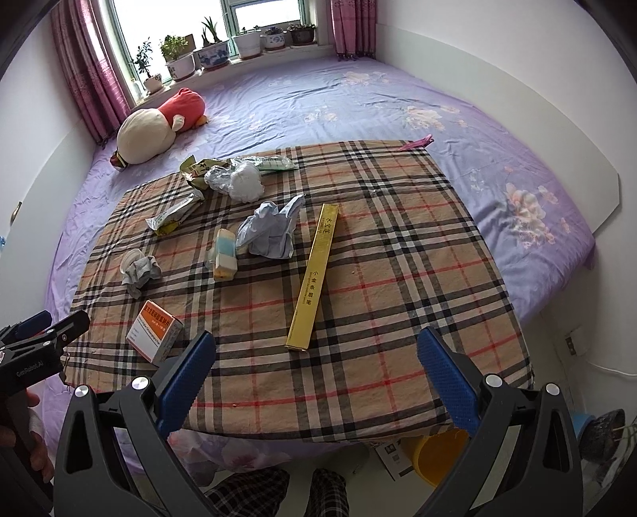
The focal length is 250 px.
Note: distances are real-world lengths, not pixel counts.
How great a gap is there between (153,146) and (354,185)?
1.051 metres

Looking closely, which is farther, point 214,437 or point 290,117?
point 290,117

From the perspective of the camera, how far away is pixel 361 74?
3.879 feet

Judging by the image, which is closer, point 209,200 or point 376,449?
point 209,200

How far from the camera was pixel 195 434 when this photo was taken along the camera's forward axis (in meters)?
0.344

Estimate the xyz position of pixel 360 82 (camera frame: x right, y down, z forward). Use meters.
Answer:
(0.241, -1.028, 1.116)

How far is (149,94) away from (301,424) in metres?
2.012

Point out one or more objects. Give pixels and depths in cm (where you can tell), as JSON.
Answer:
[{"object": "plaid cloth", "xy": [398, 278], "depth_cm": 21.5}, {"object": "long gold box", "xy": [316, 276], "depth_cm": 20.9}, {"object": "crumpled blue paper", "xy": [270, 233], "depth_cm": 21.3}, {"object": "grey crumpled wad", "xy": [139, 271], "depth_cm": 21.9}, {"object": "yellow bin", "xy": [438, 453], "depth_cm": 51.7}, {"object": "clear plastic bag", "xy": [241, 181]}]

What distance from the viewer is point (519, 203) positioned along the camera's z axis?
581 millimetres

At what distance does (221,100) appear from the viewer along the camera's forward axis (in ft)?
3.666

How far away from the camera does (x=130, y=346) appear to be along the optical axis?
0.193 m

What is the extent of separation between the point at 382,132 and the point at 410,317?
0.821 meters

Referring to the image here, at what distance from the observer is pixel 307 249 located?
0.797 feet

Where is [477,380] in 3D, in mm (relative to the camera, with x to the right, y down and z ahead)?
(57, 43, 67)

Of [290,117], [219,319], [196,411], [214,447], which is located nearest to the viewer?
[196,411]

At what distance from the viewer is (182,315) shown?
0.211 metres

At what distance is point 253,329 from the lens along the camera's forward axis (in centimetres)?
20.0

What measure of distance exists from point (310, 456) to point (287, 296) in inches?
15.54
